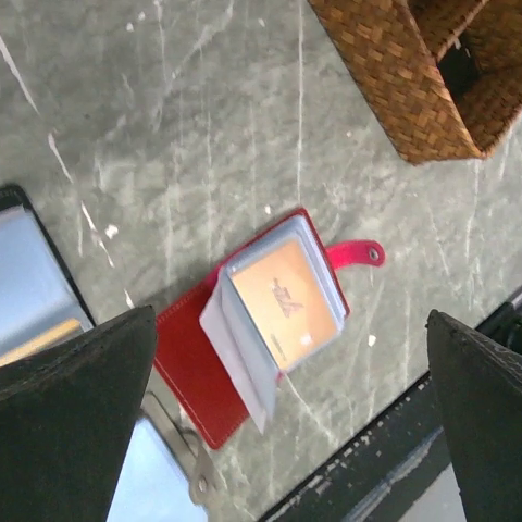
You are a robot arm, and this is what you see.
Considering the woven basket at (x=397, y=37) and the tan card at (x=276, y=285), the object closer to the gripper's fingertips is the tan card.
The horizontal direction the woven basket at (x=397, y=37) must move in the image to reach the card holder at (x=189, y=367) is left.
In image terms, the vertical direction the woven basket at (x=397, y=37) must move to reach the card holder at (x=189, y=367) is down.
